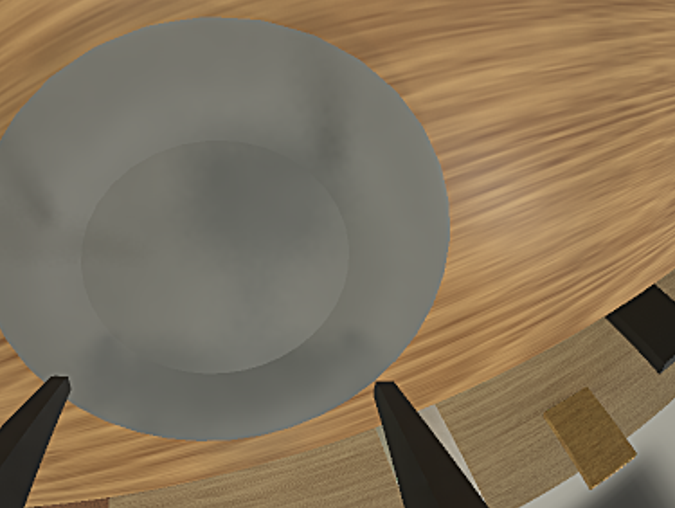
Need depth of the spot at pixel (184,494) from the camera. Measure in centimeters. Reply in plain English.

The distance between the camera and the spot at pixel (184,494) comes out to 167 centimeters.

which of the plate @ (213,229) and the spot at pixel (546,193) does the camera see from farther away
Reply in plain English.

Between the plate @ (213,229) and the spot at pixel (546,193), the greater distance from the camera belongs to the spot at pixel (546,193).

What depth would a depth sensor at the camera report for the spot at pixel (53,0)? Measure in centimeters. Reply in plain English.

Seen from the camera, the spot at pixel (53,0) lies at a depth of 9 centimeters.

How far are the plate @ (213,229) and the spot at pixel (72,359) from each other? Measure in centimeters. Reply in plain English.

Taking depth into account, the plate @ (213,229) and the spot at pixel (72,359) are 9 centimeters apart.

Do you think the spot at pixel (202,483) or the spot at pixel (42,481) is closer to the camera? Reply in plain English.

Checking the spot at pixel (202,483) against the spot at pixel (42,481), the one with less depth is the spot at pixel (42,481).

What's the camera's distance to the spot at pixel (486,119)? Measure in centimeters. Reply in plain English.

The spot at pixel (486,119) appears at a camera distance of 17 centimeters.

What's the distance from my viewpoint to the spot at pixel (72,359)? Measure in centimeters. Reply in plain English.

The spot at pixel (72,359) is at a depth of 15 centimeters.

